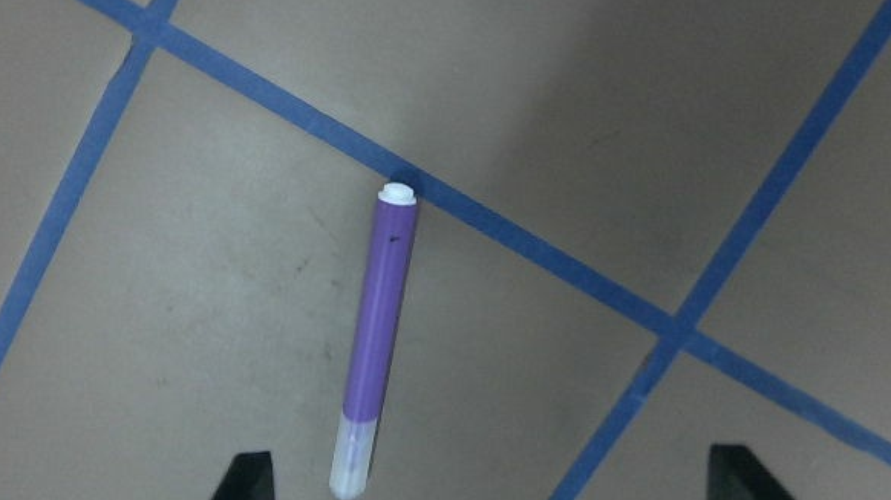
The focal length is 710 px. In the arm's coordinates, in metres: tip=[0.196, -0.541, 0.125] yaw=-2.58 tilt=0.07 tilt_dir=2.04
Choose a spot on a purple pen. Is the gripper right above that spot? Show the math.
Purple pen: pixel (394, 220)
Going straight down, the gripper lands at: (465, 290)
Offset right in the picture ≈ -0.028 m
Offset up in the picture ≈ 0.033 m
Picture right, in the arm's axes = (cos(yaw), sin(yaw)) = (cos(-2.58), sin(-2.58)) = (-0.846, -0.533)
Picture up, in the arm's axes = (-sin(yaw), cos(yaw)) = (0.533, -0.846)
Move = offset right · picture right + offset up · picture up = -0.028 · (-0.846, -0.533) + 0.033 · (0.533, -0.846) = (0.041, -0.013) m
Target = tip + move = (0.196, -0.541) + (0.041, -0.013) = (0.237, -0.554) m
Distance to move = √(0.041² + (-0.013)²) = 0.043 m
Lined up (within 0.02 m)? 0.043 ≥ 0.02, so no
